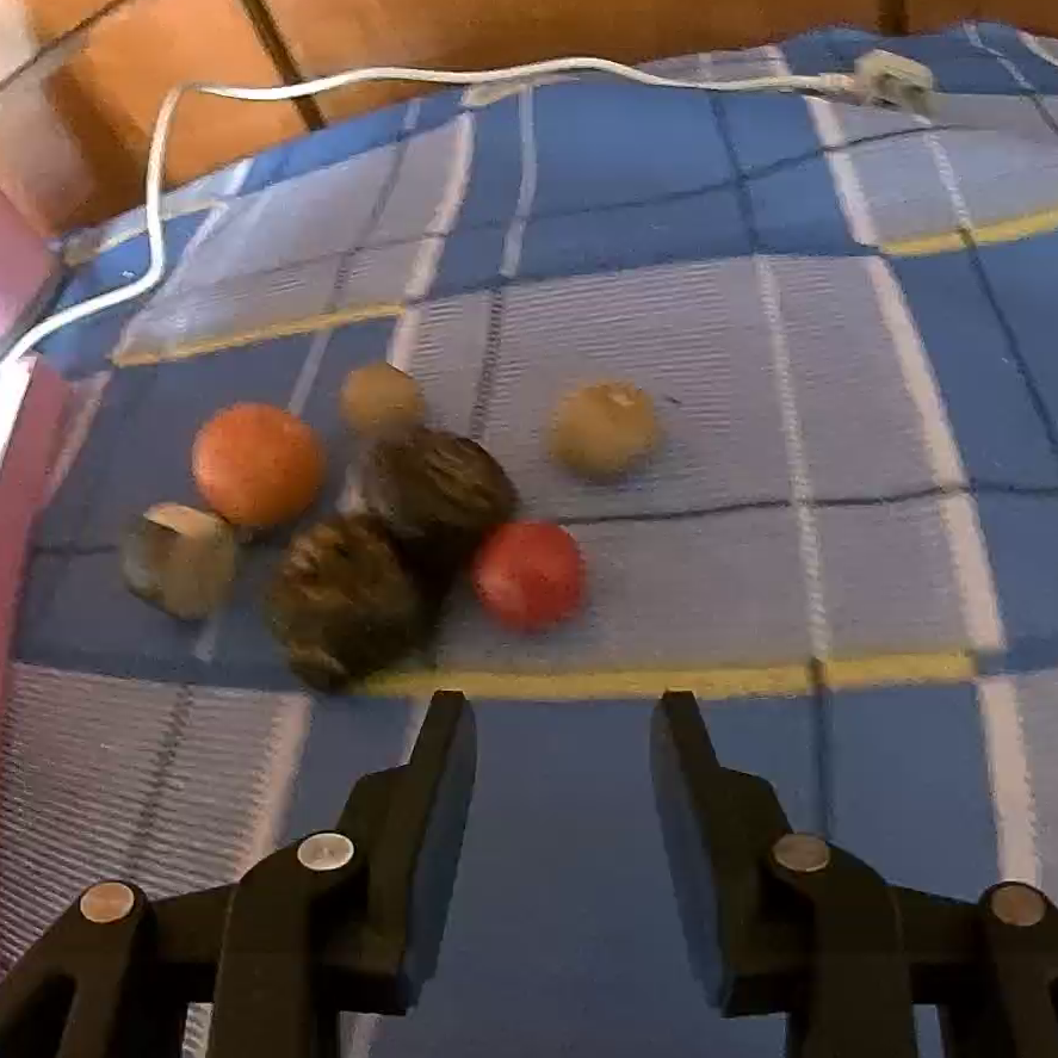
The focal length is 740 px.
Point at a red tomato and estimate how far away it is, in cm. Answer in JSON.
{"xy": [527, 575], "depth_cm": 16.6}
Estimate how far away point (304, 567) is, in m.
0.17
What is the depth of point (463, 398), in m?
0.24
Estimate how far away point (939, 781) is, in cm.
13.1
